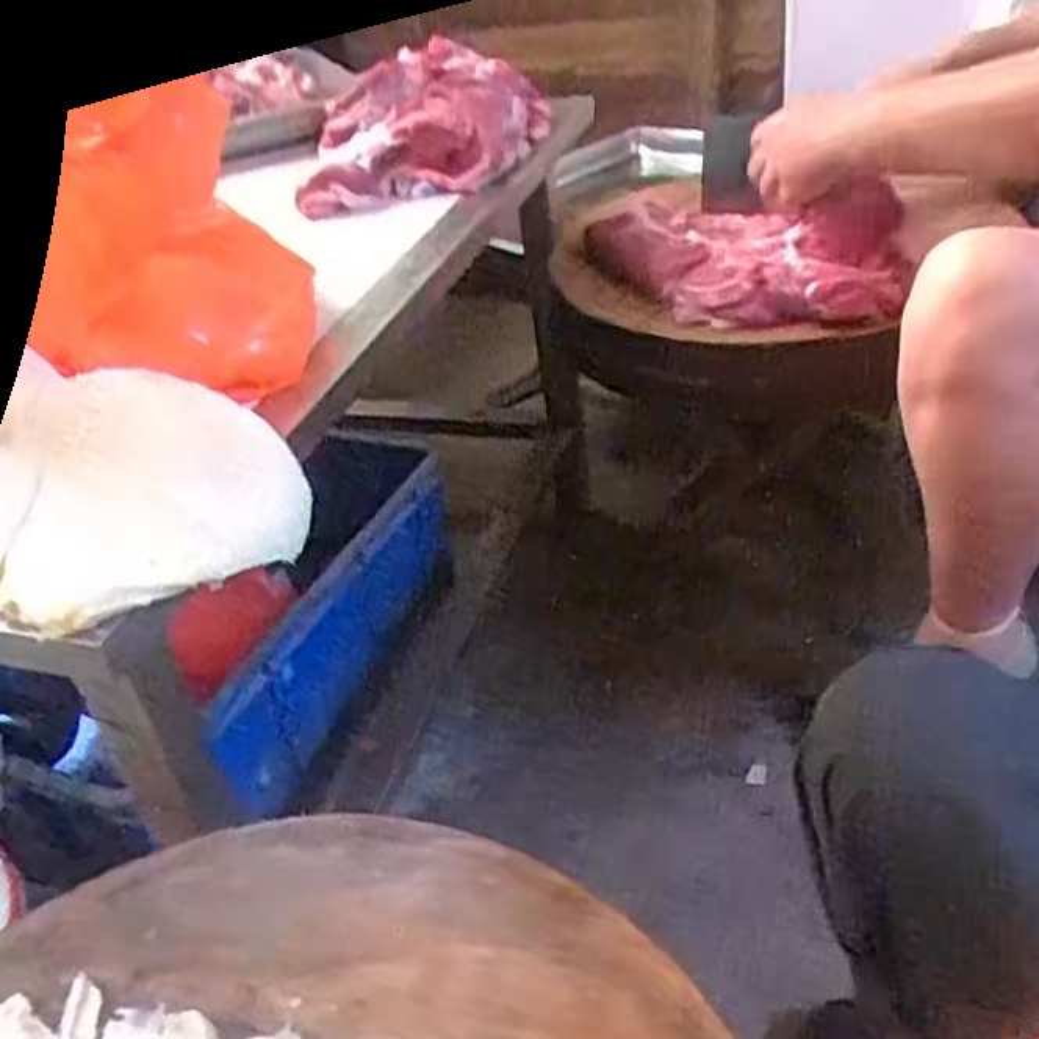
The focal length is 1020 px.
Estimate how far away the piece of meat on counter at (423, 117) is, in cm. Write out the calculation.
Edges: (317, 148), (550, 108)
True size: about 20.1 cm
Apparent size = sqrt((550 - 317)^2 + (148 - 108)^2) = 236 px
Depth = focal length * true size / apparent size = 1020 * 20.1 / 236 = 86.9 cm
